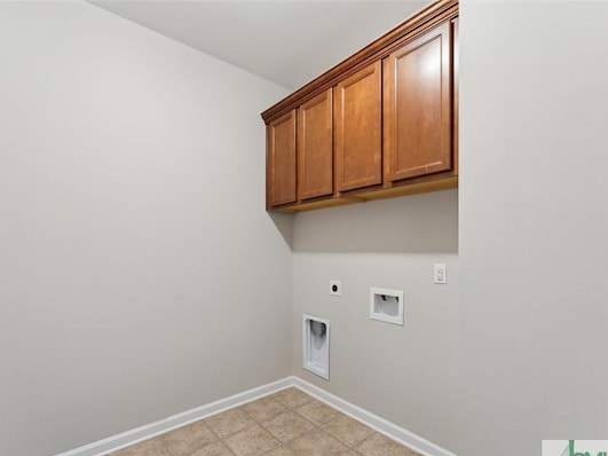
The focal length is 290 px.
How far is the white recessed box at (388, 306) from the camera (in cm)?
206.8
